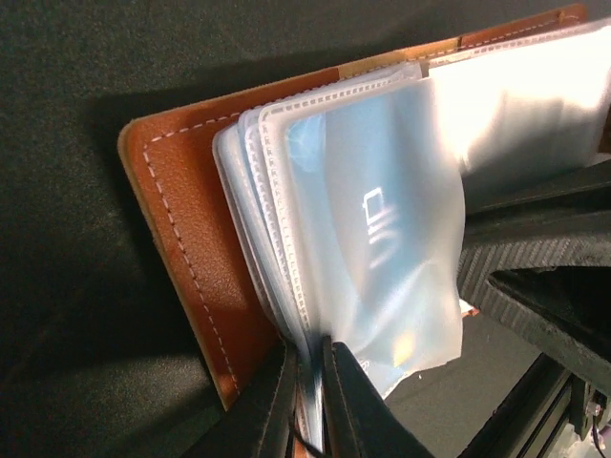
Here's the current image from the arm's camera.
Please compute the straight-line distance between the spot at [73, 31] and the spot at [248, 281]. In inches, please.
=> 2.1
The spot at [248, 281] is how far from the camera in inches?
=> 3.2
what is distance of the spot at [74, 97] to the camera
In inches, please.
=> 2.4
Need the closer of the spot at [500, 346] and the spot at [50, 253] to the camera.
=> spot at [50, 253]
